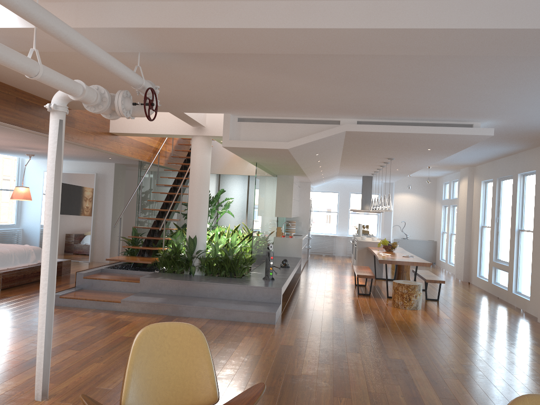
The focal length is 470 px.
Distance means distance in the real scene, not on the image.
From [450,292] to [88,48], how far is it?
27.4ft

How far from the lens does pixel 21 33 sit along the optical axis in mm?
3304

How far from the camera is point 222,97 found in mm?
5275

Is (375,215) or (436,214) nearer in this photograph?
(436,214)

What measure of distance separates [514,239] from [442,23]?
22.0ft

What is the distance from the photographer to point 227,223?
11790mm

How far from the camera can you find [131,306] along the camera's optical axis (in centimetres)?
624

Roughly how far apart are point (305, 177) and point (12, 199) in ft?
20.6

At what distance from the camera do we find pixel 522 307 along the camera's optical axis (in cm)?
788

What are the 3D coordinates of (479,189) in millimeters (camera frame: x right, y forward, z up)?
(4712, 10512, 290)

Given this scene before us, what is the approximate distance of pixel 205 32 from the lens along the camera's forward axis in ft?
10.2

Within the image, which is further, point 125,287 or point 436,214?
point 436,214

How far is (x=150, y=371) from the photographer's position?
2737 mm

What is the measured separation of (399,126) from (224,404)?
431 centimetres

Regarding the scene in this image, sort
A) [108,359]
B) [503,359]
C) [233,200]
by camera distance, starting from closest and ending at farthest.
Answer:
1. [108,359]
2. [503,359]
3. [233,200]

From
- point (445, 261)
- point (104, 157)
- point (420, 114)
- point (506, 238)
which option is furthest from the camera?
point (445, 261)

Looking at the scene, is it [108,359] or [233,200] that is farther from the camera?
[233,200]

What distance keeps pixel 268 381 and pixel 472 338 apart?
3.10m

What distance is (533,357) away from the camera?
5148mm

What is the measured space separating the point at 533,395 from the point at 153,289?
5.58 meters

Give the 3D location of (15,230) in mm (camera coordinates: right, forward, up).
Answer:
(-6017, 11035, -653)

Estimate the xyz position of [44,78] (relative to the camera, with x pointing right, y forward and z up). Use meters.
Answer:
(-1.40, 2.91, 0.77)

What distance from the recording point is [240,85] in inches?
186
